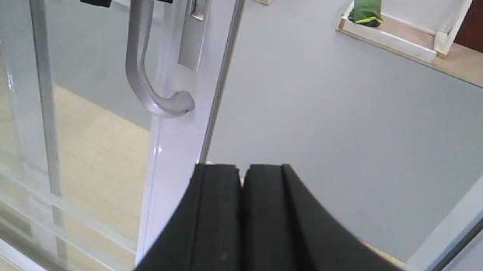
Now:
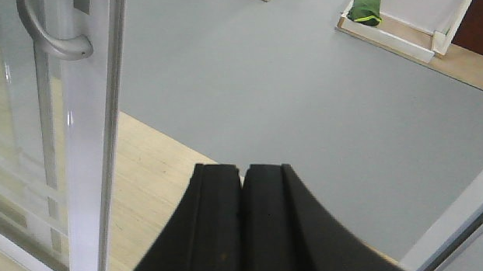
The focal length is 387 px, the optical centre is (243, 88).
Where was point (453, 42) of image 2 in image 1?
[455, 41]
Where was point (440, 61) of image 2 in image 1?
[443, 61]
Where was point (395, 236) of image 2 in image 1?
[401, 238]
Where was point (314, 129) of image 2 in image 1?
[318, 131]
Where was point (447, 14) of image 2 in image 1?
[448, 13]
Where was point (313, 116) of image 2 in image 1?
[316, 119]
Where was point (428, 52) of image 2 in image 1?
[430, 52]
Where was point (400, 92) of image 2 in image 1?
[403, 93]
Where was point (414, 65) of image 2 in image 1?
[416, 65]
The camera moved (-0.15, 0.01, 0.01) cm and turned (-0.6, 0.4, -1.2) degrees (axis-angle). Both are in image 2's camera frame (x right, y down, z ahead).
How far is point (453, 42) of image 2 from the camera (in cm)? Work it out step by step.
Same point in image 1: (455, 41)
Lens distortion: small
With the camera's turn undone = (455, 41) rotated by (0.6, -0.4, 1.2) degrees = (453, 41)
Parallax in y = 41 - 42 = -1 px, too small to triangulate
Depth by eye ≈ 267.3 cm
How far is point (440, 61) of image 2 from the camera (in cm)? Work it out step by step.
Same point in image 1: (443, 61)
Lens distortion: small
With the camera's turn undone = (443, 61) rotated by (0.6, -0.4, 1.2) degrees = (440, 61)
Parallax in x = 440 - 440 = 0 px, too small to triangulate
Depth by eye ≈ 243.0 cm
